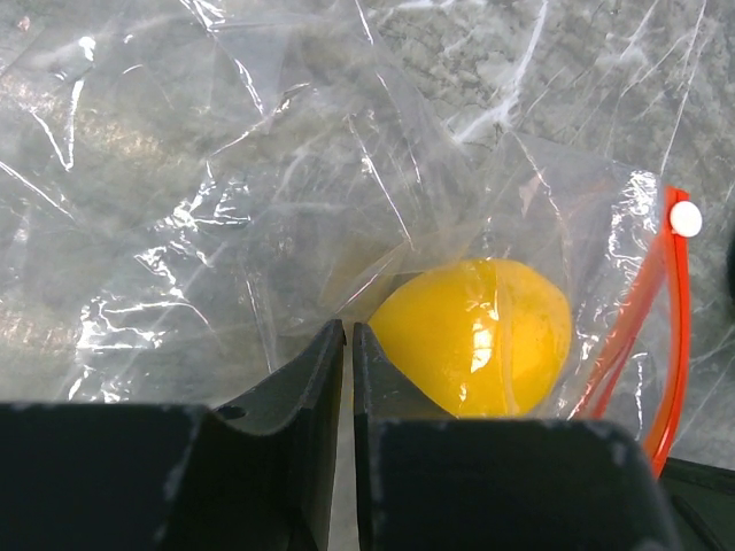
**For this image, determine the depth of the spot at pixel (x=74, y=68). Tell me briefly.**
Along the camera's viewing axis, the spot at pixel (x=74, y=68) is 5.5 in out.

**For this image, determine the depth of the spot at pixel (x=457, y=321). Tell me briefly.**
Along the camera's viewing axis, the spot at pixel (x=457, y=321) is 5.7 in out.

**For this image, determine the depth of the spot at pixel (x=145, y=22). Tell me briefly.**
Along the camera's viewing axis, the spot at pixel (x=145, y=22) is 5.7 in out.

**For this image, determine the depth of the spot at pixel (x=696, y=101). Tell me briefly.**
Along the camera's viewing axis, the spot at pixel (x=696, y=101) is 9.8 in out.

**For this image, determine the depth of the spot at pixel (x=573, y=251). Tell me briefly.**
Along the camera's viewing axis, the spot at pixel (x=573, y=251) is 9.0 in out.

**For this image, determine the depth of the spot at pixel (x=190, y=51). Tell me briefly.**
Along the camera's viewing axis, the spot at pixel (x=190, y=51) is 5.9 in out.

